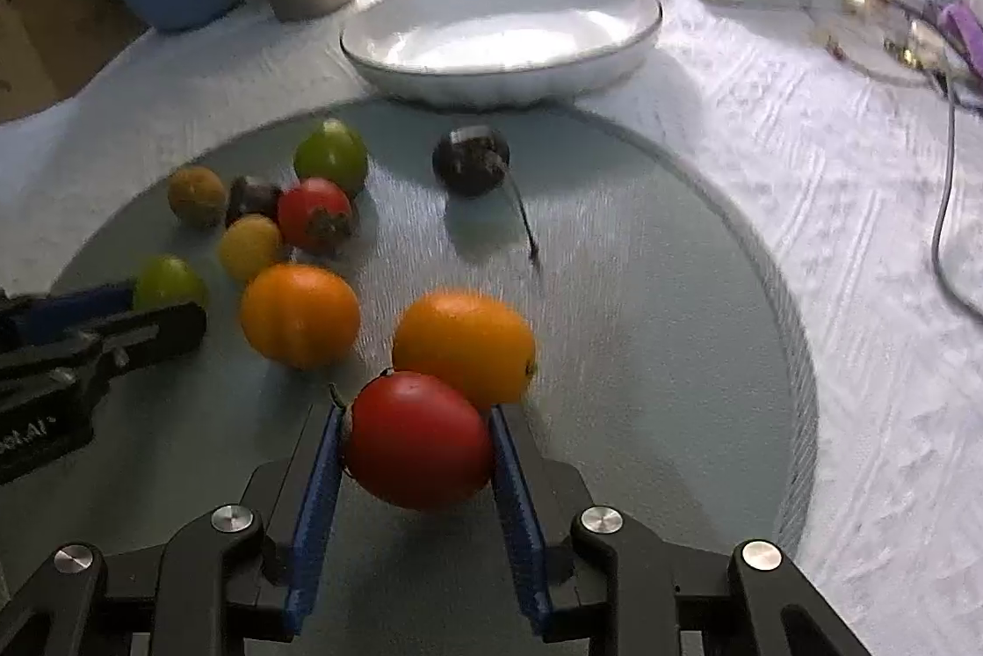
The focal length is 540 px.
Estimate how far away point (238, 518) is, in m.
0.077
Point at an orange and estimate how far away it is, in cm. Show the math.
Location: (466, 347)
Edges: (402, 313), (533, 376)
Span in pixels = √((533 − 402)² + (376 − 313)²) = 145 px
Real span ≈ 3.7 cm
Depth = focal length × real span / span in pixels = 540 × 3.7 / 145 = 13.8 cm
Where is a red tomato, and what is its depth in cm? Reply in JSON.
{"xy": [417, 440], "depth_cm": 10.5}
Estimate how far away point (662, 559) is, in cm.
6.5
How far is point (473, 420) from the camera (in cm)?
11.0
